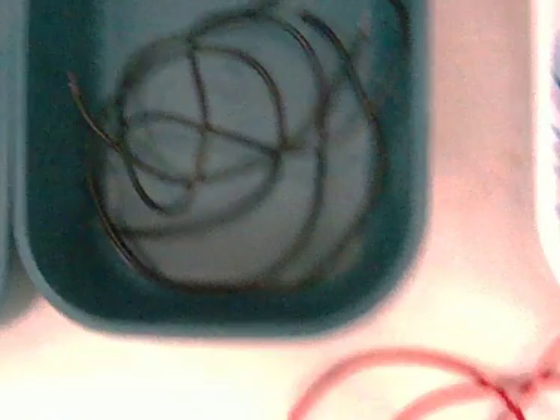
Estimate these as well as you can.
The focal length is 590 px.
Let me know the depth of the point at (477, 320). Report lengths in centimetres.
Approx. 27.7 cm.
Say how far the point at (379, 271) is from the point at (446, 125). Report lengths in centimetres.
Approx. 8.3 cm.
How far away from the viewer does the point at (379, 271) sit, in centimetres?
Approx. 24.5 cm.
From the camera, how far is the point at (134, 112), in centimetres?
Approx. 29.5 cm.
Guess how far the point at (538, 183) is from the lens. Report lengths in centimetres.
Approx. 21.5 cm.
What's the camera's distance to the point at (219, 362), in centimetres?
Approx. 28.5 cm.
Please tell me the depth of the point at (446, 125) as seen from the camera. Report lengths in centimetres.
Approx. 28.4 cm.
